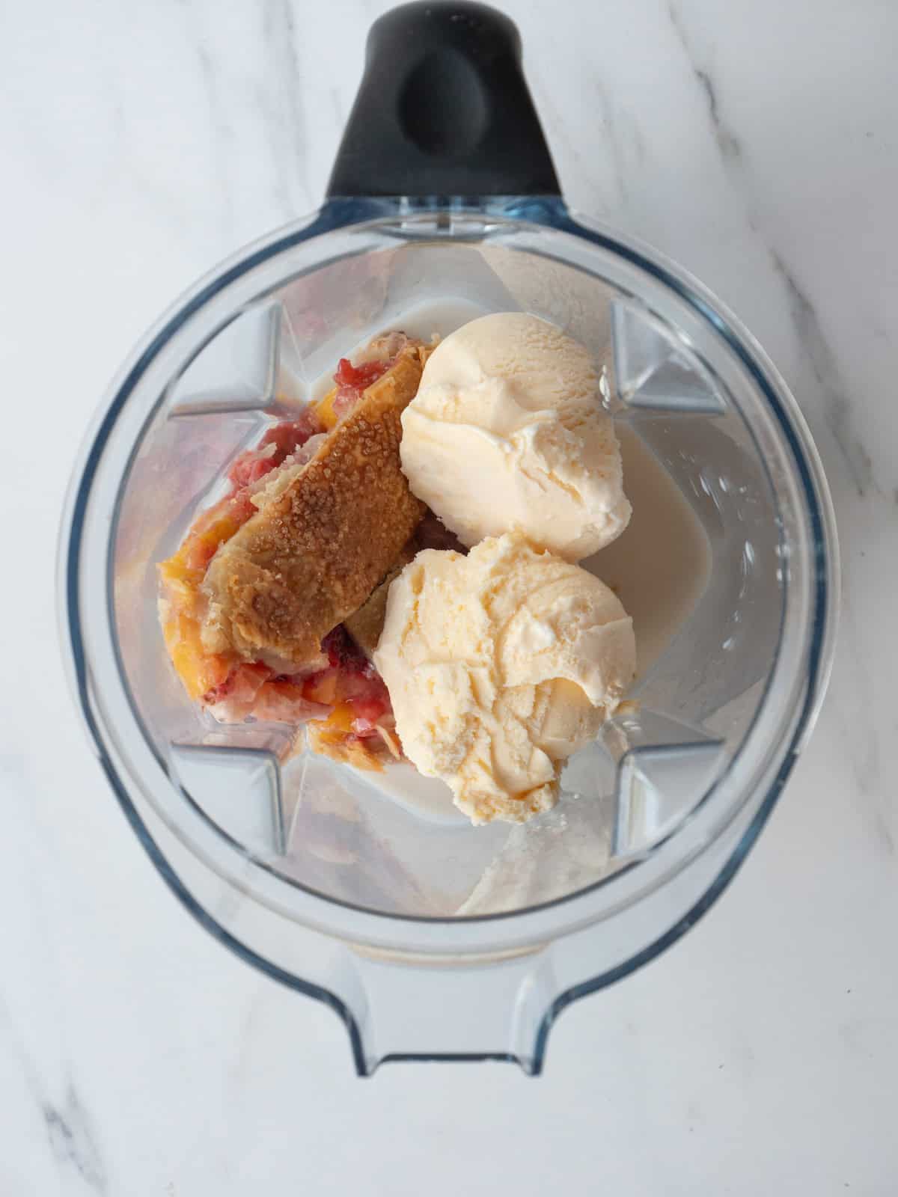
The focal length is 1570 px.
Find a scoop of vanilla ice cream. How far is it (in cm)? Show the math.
Position in the image: (501, 670)
Opposite edges: (491, 819), (510, 534)
Size in pixels = sqrt((510 - 491)**2 + (819 - 534)**2) = 286 px
Actual size ~ 7.3 cm
Depth = focal length * actual size / size in pixels = 1570 * 7.3 / 286 = 40.1 cm
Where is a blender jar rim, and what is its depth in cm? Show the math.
Position in the image: (503, 219)
Opposite edges: (114, 393), (832, 638)
Size in pixels = sqrt((832 - 114)**2 + (638 - 393)**2) = 759 px
Actual size ~ 19.2 cm
Depth = focal length * actual size / size in pixels = 1570 * 19.2 / 759 = 39.7 cm
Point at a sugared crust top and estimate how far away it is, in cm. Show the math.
Position in the image: (320, 536)
Opposite edges: (241, 655), (425, 351)
Size in pixels = sqrt((425 - 241)**2 + (655 - 351)**2) = 355 px
Actual size ~ 9.2 cm
Depth = focal length * actual size / size in pixels = 1570 * 9.2 / 355 = 40.7 cm
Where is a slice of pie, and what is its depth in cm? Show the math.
Position in the image: (303, 564)
Opposite edges: (260, 718), (375, 341)
Size in pixels = sqrt((375 - 260)**2 + (718 - 341)**2) = 394 px
Actual size ~ 10.3 cm
Depth = focal length * actual size / size in pixels = 1570 * 10.3 / 394 = 41.0 cm
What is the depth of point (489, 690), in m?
0.399
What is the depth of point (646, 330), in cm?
41.7
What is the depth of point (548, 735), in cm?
40.5
